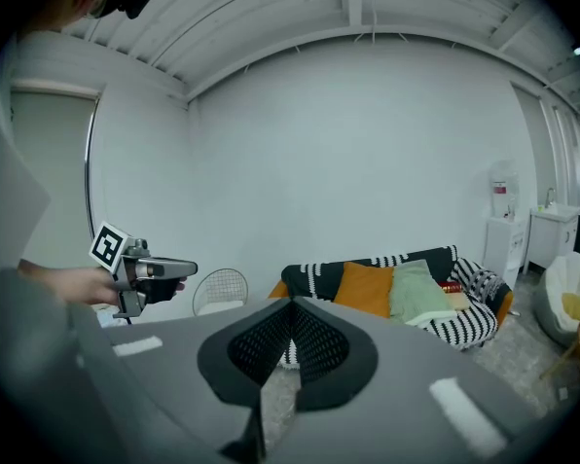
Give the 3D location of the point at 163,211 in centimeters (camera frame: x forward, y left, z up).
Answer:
(106.4, 112.2, 17.2)

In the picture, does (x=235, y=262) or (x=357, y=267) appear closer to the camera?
(x=357, y=267)

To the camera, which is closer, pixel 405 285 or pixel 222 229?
pixel 405 285

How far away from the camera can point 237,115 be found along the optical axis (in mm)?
1166

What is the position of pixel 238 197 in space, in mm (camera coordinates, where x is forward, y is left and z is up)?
(1351, 492, 325)

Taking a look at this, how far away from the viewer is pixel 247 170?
49.90 inches

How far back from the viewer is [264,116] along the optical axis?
1107 mm

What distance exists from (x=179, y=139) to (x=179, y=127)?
151 mm

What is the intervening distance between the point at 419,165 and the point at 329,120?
812mm

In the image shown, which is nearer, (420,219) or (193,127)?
(420,219)

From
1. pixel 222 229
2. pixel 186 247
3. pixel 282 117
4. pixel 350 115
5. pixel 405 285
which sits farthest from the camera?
pixel 222 229

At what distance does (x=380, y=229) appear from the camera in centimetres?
106.3

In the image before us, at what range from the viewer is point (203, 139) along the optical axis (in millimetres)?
1328

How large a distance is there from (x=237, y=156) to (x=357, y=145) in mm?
1062

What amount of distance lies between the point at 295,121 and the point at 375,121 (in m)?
0.650

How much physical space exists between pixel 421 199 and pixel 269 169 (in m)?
1.299

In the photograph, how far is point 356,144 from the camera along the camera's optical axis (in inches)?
38.21

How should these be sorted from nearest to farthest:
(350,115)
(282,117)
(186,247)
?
(350,115) → (282,117) → (186,247)

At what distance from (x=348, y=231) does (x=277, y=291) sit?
775 mm

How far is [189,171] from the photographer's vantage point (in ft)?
4.386

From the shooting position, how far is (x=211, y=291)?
129.5cm

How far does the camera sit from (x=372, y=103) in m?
0.842

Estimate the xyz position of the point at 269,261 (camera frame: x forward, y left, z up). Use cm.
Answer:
(140.3, 20.3, -28.3)
